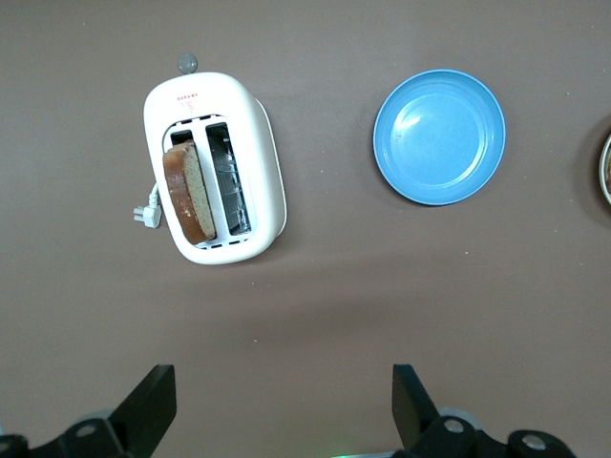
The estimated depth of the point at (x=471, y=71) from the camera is 56 cm.
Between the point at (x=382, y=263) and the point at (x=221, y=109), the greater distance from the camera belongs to the point at (x=382, y=263).
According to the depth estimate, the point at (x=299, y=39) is 55 cm from the camera.
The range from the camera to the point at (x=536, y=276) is 61 cm.
